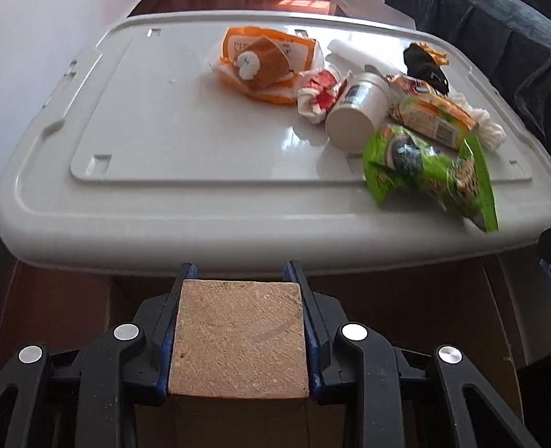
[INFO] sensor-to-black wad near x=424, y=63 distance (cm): 33
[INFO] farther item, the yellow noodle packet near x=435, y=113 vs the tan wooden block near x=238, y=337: yellow noodle packet
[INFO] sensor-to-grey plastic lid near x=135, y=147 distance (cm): 26
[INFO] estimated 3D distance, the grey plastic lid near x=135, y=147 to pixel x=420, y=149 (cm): 23
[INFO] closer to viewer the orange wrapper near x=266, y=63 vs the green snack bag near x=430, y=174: green snack bag
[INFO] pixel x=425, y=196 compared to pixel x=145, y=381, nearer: pixel x=145, y=381
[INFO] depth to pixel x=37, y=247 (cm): 19
